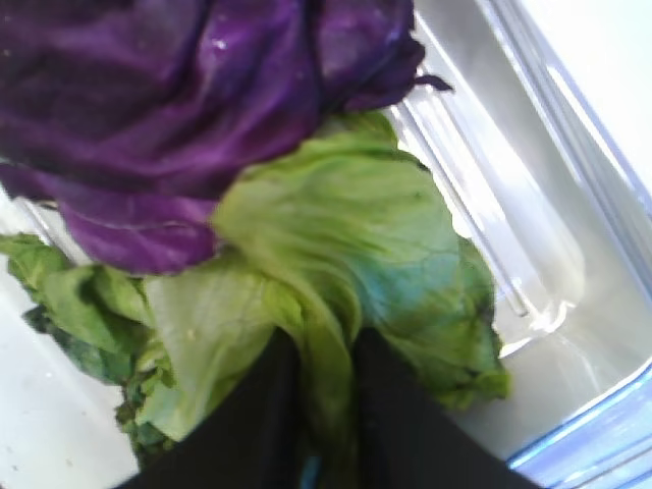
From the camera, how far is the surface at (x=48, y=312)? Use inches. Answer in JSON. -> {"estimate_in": 4.9}
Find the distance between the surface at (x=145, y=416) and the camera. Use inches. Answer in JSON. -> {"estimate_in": 4.5}
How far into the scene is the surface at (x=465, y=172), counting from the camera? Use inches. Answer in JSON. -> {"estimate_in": 5.5}
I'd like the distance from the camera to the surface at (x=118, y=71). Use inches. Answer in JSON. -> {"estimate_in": 3.7}
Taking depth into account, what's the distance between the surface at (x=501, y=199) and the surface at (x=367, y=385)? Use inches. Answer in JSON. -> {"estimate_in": 2.9}
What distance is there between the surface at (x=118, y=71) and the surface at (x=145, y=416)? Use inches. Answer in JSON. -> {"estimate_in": 3.0}
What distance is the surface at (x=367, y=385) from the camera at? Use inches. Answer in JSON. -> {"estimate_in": 3.6}
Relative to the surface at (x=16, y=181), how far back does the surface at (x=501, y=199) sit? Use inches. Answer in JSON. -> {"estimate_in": 1.2}
